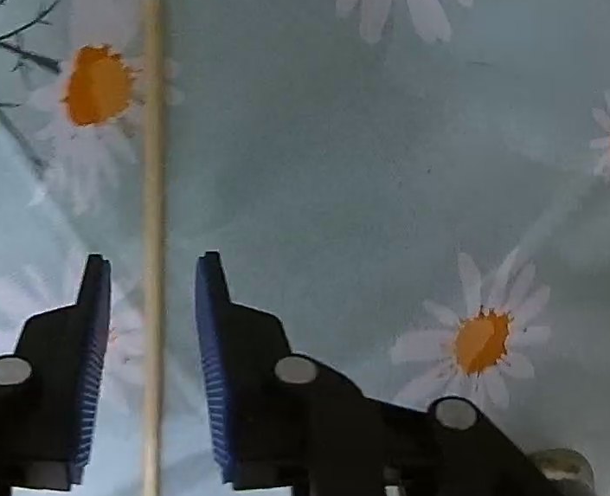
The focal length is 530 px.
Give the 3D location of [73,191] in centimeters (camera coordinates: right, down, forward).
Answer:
(-6.4, -1.5, 13.8)

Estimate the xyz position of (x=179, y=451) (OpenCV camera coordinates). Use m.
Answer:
(-0.037, 0.069, 0.165)

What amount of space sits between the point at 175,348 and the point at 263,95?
0.079m

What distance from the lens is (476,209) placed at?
16.9cm

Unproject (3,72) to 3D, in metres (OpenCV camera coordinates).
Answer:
(-0.083, -0.048, 0.125)

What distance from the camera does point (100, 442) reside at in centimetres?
15.9

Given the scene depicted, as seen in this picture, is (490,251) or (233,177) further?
(490,251)

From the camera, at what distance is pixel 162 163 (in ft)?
0.466

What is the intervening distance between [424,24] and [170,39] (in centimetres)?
7.8

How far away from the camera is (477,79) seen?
0.159m

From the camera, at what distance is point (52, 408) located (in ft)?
0.239

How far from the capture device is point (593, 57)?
170 mm

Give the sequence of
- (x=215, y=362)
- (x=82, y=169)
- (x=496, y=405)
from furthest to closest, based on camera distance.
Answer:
(x=496, y=405), (x=82, y=169), (x=215, y=362)

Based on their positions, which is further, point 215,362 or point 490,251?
point 490,251

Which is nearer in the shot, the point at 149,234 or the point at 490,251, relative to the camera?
the point at 149,234

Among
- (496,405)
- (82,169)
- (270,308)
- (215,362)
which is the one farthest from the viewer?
(496,405)

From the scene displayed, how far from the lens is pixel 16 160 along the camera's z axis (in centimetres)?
13.2

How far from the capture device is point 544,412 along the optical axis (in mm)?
200

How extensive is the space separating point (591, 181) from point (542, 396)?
84 mm

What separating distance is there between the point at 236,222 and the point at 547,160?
11.0cm

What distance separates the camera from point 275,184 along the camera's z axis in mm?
151

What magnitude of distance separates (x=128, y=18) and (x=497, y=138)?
0.399 ft

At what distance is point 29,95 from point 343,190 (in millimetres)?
95
